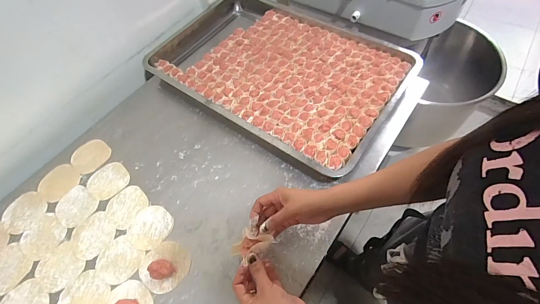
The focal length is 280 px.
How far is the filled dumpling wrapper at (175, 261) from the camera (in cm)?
48.8
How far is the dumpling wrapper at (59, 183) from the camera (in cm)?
60.4
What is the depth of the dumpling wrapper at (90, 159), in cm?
63.6
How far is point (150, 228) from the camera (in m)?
0.531
